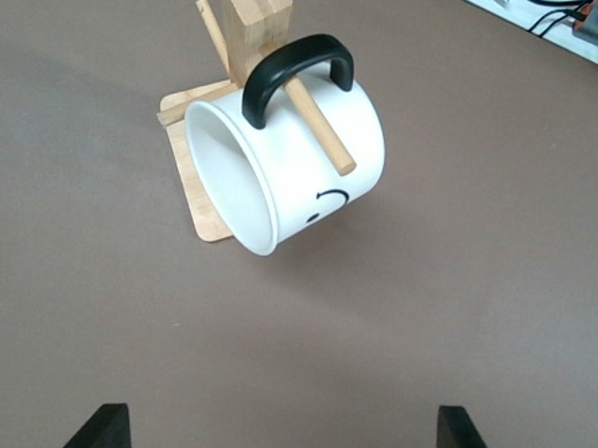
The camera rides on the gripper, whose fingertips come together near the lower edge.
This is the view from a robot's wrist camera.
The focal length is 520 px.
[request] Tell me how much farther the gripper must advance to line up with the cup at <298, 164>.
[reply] approx. 117 millimetres
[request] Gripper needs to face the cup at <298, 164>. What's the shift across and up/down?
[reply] right by 0 millimetres, up by 90 millimetres
